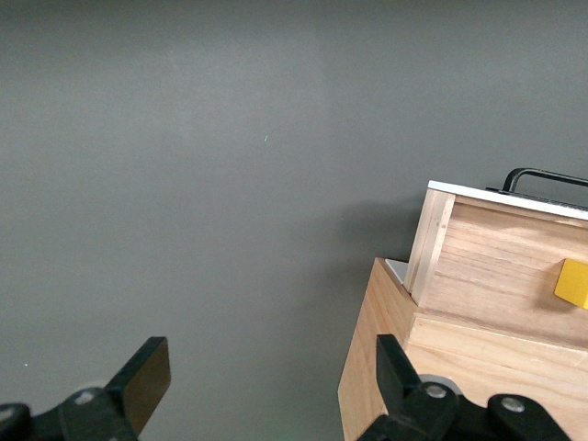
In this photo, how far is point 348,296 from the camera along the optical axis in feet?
1.941

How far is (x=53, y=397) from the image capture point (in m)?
0.643

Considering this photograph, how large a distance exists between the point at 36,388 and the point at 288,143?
2.064 feet

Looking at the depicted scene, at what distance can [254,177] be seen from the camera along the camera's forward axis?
551mm

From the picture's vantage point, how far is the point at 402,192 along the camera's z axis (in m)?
0.553

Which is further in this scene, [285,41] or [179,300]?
[179,300]

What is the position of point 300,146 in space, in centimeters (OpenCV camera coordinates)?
(0.6, -11.8, 54.0)

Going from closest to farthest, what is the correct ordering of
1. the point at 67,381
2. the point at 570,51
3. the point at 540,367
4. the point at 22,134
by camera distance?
1. the point at 540,367
2. the point at 570,51
3. the point at 22,134
4. the point at 67,381

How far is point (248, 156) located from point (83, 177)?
26.3cm

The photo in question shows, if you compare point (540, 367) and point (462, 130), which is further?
point (462, 130)

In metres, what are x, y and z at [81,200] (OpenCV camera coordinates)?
(-0.343, -0.038, 0.563)

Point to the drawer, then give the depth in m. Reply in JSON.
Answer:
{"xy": [496, 266], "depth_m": 0.456}

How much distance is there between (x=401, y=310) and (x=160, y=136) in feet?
1.391

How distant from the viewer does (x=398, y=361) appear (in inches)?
4.98

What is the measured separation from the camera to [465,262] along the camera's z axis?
457 mm

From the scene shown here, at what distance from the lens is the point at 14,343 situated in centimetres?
62.0

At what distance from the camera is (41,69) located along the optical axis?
1.712 feet

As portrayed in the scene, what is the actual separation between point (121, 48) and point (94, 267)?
1.136 ft
